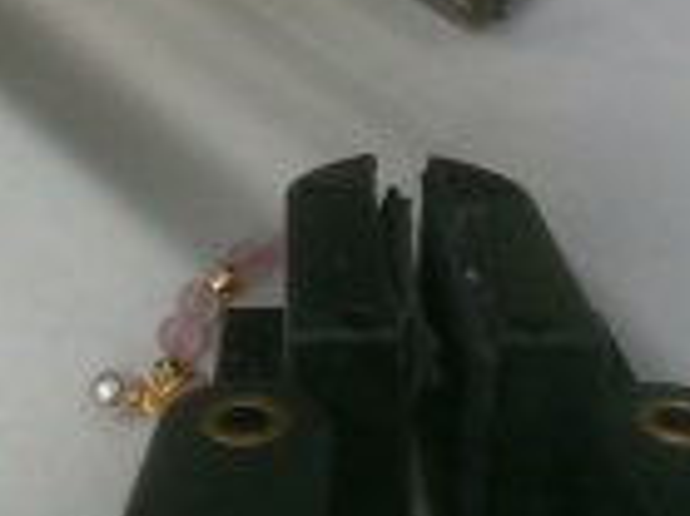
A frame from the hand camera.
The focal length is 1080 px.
Input: What depth does the camera see the small pink-and-gold beaded trinket located at (176, 339) at? Answer in m. Digits only.
Output: 0.114
Input: What depth does the camera see point (235, 66) at? Answer in m. Digits only.
Output: 0.130
Input: What depth does the camera see point (67, 324) at? Answer in m. Digits only.
Output: 0.115
Input: What depth does the camera see point (687, 320) at? Answer in m. Digits only.
Output: 0.115
